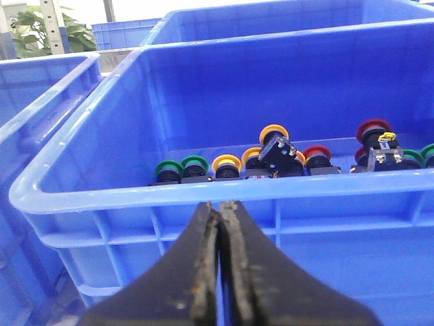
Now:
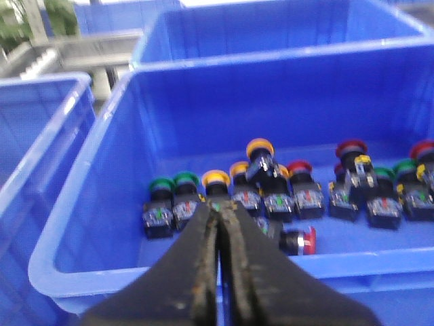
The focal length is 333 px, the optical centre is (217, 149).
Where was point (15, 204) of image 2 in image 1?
[8, 148]
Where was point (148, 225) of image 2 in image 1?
hidden
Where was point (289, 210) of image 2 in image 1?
hidden
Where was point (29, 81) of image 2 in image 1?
[35, 59]
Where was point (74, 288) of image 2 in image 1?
[59, 206]
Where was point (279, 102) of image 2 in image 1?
[294, 84]
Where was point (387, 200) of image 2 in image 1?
hidden
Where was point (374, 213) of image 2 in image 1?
hidden
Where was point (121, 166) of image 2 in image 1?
[126, 134]
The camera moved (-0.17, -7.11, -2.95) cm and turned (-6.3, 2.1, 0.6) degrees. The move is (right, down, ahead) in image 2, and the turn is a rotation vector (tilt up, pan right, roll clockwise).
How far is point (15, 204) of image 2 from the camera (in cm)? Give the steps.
Same point in image 1: (8, 148)
Lens distortion: small
Corrected for the turn = (8, 148) rotated by (6.3, -2.1, -0.6) degrees = (-11, 113)
Shift in y = 113 − 204 = -91 px
Pixels from centre = 113 − 149 = -36 px
Depth = (focal length × move down − pixels from centre × move ahead) ÷ shift = (333 × (-7.11) − (-36) × (-2.95)) ÷ (-91) = (-2367.63 − 106.2) ÷ (-91) = -2473.83 ÷ (-91) = 27.2 cm
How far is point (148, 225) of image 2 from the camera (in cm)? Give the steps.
Same point in image 1: hidden, so can't triangulate
Estimated depth ≈ 40.6 cm
